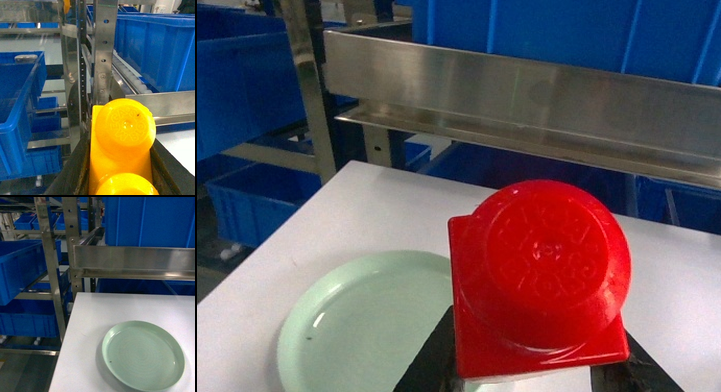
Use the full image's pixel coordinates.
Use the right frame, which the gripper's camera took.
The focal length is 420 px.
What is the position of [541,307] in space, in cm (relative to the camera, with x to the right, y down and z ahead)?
(1.3, 1.7, 6.2)

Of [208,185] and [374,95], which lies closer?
[374,95]

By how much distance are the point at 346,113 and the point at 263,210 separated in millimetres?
667

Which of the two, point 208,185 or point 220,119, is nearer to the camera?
point 220,119

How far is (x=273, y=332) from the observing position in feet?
1.197

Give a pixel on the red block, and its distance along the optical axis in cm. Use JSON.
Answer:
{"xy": [541, 274], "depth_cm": 6.6}

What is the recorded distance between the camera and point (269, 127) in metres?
0.808

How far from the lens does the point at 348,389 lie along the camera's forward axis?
0.319m

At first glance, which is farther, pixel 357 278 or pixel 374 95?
pixel 374 95

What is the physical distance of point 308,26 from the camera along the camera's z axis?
0.610m

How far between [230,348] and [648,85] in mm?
443

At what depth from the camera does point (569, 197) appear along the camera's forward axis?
0.250ft

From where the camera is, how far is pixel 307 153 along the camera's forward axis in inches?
29.50

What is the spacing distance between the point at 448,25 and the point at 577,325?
42.9 cm

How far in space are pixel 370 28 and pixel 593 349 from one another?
54.1cm

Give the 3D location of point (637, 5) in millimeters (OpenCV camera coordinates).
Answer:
(160, -171, 372)

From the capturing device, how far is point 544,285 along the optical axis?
0.065 metres

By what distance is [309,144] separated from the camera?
806 mm
